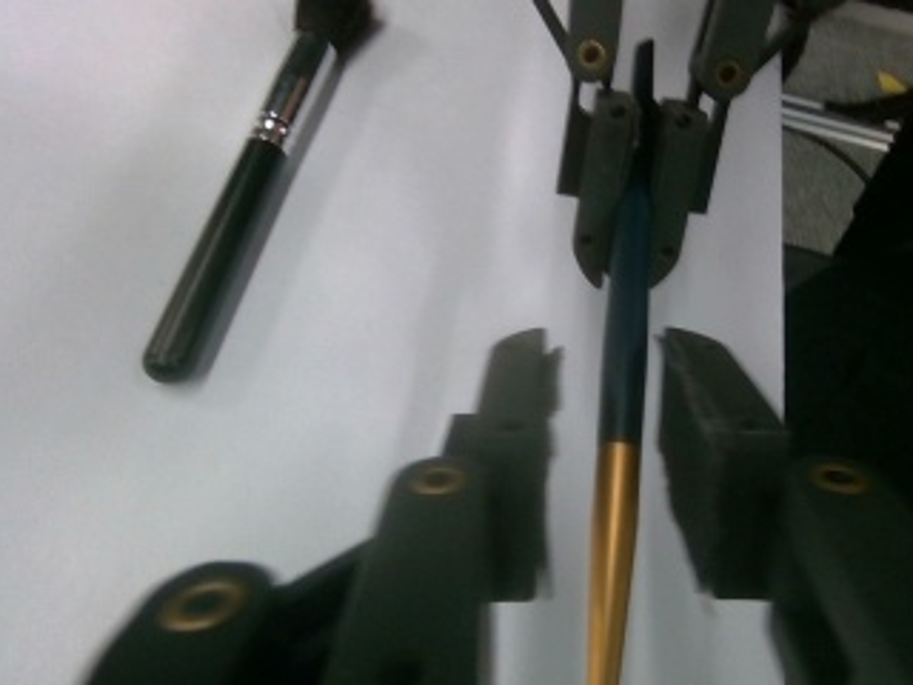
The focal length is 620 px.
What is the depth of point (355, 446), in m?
0.16
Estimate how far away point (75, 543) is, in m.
0.14
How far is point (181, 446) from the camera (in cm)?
15.2
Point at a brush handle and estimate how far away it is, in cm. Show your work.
Position in the image: (186, 326)
Edges: (195, 253), (237, 271)
Span in pixels = √((237 - 195)² + (271 - 253)²) = 46 px
Real span ≈ 1.1 cm
Depth = focal length × real span / span in pixels = 620 × 1.1 / 46 = 14.8 cm
